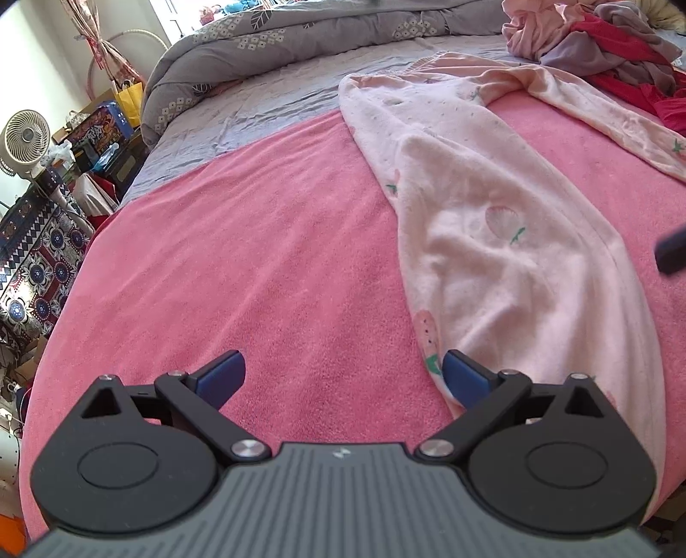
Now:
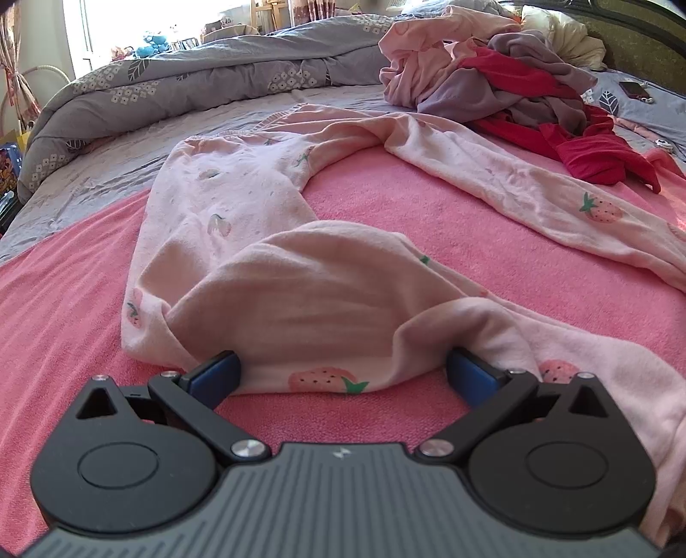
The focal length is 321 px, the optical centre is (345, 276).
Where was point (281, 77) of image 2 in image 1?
[403, 26]
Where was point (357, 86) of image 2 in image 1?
[474, 36]
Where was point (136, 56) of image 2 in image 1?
[226, 12]
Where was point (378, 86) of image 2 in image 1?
[493, 37]
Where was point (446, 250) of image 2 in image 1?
[594, 164]
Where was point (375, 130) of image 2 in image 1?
[520, 78]
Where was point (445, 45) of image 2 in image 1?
[556, 7]
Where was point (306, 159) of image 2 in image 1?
[478, 95]
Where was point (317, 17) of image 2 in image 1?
out of view
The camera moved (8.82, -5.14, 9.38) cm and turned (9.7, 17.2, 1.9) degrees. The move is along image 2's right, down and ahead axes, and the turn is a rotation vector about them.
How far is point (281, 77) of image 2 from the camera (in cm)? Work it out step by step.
In image 1: (403, 26)
Lens distortion: too large to triangulate
Estimated depth: about 73.7 cm
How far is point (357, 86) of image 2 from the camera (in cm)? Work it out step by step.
In image 1: (474, 36)
Lens distortion: too large to triangulate
Estimated depth: about 78.0 cm
